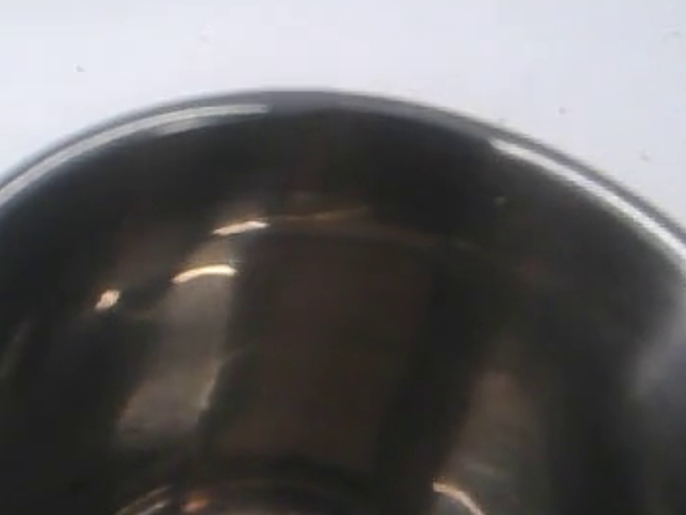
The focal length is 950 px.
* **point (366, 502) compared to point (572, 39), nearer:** point (366, 502)
